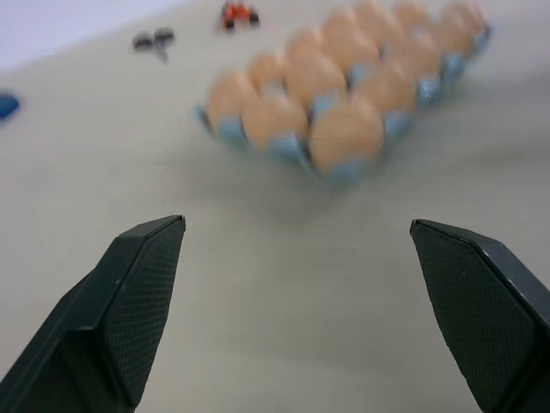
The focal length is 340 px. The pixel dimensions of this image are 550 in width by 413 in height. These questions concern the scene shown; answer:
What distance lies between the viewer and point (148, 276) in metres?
0.073

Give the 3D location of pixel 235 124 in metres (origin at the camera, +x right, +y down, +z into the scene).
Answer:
(-0.025, -0.053, 0.214)

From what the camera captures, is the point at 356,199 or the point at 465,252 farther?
the point at 356,199

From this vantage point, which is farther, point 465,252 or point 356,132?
point 356,132

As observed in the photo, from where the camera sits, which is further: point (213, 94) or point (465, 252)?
point (213, 94)

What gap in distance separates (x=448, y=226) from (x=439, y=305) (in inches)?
0.86

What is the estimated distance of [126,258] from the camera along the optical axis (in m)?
0.068

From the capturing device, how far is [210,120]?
0.235m

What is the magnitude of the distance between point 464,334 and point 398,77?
177 mm

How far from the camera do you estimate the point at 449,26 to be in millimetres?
249

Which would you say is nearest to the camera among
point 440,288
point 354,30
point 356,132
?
point 440,288

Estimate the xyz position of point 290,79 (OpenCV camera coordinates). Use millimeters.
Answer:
(11, -87, 227)

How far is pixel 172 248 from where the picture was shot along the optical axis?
0.090 m

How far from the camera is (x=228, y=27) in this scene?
50.1 centimetres

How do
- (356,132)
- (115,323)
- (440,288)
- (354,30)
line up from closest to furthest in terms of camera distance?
(115,323), (440,288), (356,132), (354,30)

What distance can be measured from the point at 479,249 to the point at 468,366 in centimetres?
2.6

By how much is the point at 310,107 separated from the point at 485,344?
175mm

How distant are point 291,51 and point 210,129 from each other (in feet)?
0.297

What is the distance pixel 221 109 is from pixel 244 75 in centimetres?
3.3

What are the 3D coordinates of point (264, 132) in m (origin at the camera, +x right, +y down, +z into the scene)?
(-0.006, -0.045, 0.201)

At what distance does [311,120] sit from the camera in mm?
210

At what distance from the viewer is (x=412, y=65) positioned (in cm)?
22.3

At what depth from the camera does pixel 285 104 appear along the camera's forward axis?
0.667 feet
